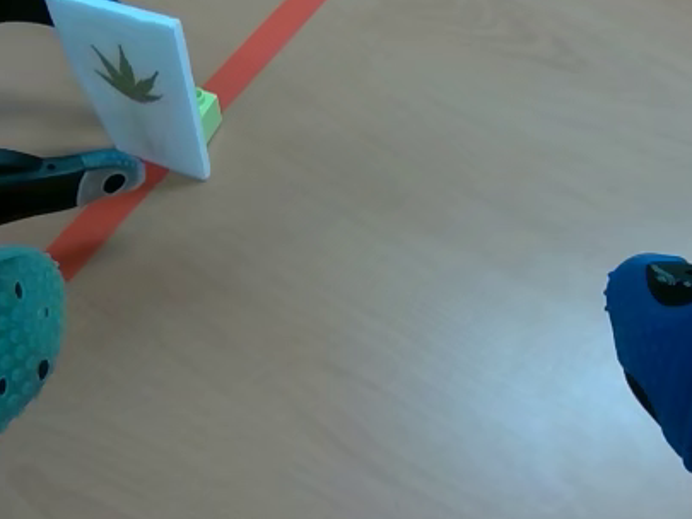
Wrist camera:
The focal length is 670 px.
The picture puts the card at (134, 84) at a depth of 11.5 in.
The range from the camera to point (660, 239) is 12.6 in.
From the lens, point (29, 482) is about 10.8 in away.
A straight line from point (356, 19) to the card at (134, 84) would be 6.0 in long.
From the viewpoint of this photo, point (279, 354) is 11.7 in away.
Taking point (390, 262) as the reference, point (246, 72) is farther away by 2.2 in.
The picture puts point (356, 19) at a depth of 15.4 in.
